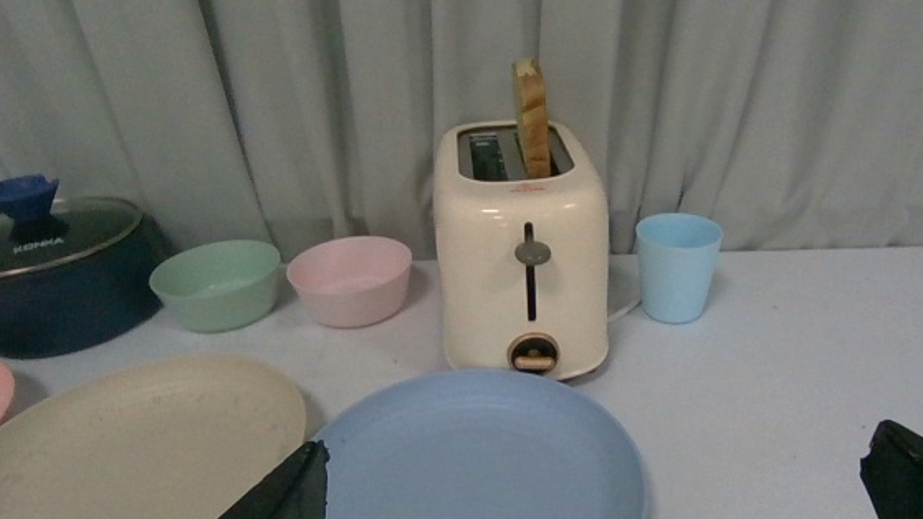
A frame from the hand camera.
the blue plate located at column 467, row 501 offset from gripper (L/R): Left 4.1 cm.
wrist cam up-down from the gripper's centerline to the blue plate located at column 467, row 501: Down 25.9 cm.
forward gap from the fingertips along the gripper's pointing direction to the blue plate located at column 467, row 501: 22.7 cm.
